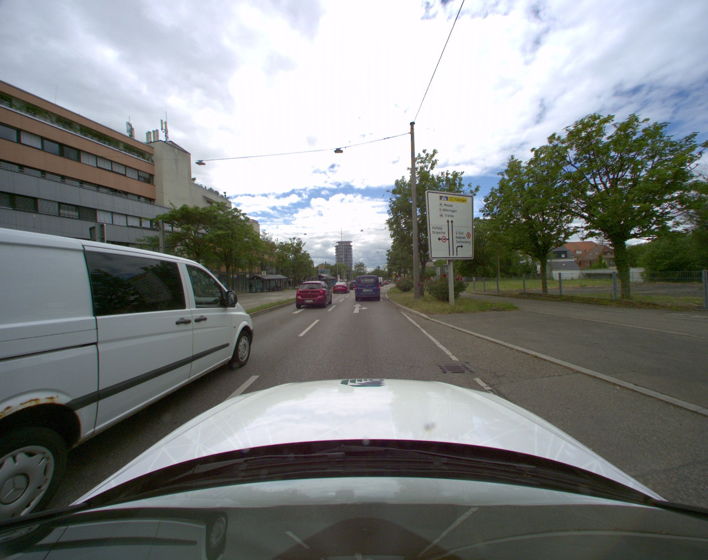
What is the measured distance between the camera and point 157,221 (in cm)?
2507

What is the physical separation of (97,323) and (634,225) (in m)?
15.0

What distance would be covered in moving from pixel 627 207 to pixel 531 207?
2.87m

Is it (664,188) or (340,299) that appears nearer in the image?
(664,188)

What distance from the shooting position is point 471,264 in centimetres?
6776

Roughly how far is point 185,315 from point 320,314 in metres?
8.84

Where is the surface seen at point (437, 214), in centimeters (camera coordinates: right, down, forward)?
(351, -279, 1178)

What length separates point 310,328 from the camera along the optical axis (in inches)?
336

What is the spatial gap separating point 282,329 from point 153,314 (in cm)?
577

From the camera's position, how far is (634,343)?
4.98m

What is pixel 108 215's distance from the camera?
3430 centimetres

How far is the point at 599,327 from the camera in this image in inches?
254

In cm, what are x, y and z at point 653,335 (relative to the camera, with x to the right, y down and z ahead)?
(610, 117, 549)

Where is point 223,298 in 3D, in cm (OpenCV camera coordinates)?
(-205, 30, 400)

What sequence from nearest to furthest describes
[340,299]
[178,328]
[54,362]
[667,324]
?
[54,362], [178,328], [667,324], [340,299]

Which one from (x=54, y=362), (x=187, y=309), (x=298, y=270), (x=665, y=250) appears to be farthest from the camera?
(x=298, y=270)

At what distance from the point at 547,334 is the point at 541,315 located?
9.60ft

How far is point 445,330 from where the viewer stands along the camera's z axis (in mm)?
7583

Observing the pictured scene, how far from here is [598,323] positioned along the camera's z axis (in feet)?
22.8

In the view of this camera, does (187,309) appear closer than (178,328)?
No

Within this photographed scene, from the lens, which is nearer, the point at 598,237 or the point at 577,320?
the point at 577,320

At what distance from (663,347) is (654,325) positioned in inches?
93.5

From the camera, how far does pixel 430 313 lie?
10.3 meters
